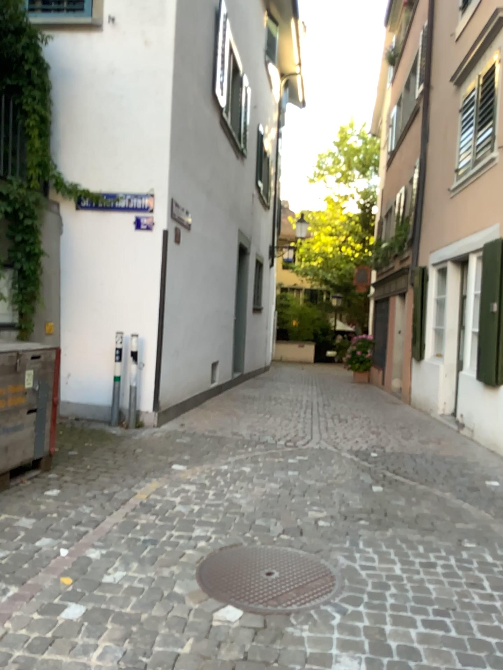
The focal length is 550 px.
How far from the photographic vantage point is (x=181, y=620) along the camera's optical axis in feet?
7.42

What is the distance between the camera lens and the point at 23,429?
3.87 meters

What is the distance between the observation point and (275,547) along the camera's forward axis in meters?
3.05

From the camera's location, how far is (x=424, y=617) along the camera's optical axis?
2357 millimetres

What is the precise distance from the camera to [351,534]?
328 centimetres

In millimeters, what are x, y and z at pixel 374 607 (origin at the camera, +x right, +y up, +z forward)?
(548, -1235, 2439)

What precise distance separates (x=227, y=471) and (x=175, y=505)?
0.93 m

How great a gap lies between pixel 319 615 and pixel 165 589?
702 mm

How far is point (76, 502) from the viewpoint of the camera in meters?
3.55

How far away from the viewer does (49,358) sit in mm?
4027

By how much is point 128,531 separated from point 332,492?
62.8 inches

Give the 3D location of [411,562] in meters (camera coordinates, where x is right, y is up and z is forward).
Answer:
(0.85, -1.24, 2.91)

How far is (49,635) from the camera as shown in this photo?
83.1 inches

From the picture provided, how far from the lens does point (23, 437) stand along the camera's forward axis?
12.7 feet

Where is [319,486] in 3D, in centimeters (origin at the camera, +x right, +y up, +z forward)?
(52, -121, 418)
